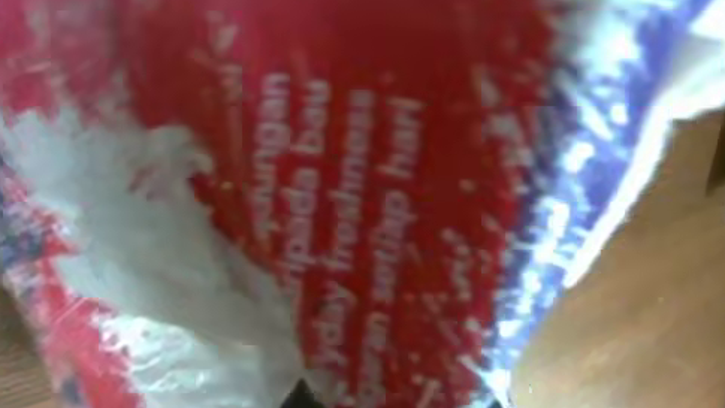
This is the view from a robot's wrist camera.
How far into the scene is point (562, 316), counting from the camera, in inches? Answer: Approximately 11.6 in
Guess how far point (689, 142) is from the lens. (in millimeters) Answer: Approximately 316 mm
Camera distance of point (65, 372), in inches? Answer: Approximately 6.0 in
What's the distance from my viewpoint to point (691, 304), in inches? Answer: Approximately 15.6 in
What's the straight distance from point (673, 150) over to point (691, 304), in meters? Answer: Approximately 0.166 m
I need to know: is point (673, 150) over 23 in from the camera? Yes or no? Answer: No
